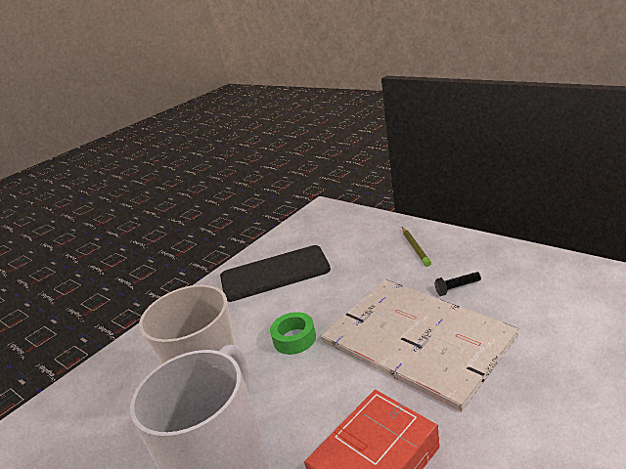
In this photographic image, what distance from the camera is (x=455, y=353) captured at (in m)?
0.509

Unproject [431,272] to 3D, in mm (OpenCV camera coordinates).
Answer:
(151, 48, 647)

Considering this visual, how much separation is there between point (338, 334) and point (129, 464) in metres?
0.233

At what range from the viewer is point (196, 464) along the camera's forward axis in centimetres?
38.8

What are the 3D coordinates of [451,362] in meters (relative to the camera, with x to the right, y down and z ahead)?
(0.136, 0.127, 0.499)

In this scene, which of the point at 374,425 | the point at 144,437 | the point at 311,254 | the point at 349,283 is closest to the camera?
the point at 144,437

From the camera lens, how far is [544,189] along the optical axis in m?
0.871

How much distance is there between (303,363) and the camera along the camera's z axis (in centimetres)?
55.0

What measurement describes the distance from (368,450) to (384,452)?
0.044 feet

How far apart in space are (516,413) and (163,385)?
30.7 cm

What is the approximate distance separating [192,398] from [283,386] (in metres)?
0.101

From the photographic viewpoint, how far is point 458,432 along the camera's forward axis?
1.452 feet

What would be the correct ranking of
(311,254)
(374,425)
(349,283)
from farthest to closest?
(311,254)
(349,283)
(374,425)

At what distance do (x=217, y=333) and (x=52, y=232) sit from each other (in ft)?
7.477

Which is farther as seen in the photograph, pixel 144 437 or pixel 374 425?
pixel 374 425

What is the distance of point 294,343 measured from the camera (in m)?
0.557

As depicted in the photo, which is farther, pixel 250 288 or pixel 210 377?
pixel 250 288

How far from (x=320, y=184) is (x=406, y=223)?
66.55 inches

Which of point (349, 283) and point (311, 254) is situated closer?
point (349, 283)

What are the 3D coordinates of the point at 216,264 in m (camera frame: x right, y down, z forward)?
(-0.361, 0.113, 1.975)

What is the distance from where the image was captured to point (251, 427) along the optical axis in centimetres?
41.8

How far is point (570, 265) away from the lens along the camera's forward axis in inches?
23.96

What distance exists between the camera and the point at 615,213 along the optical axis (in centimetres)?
81.1
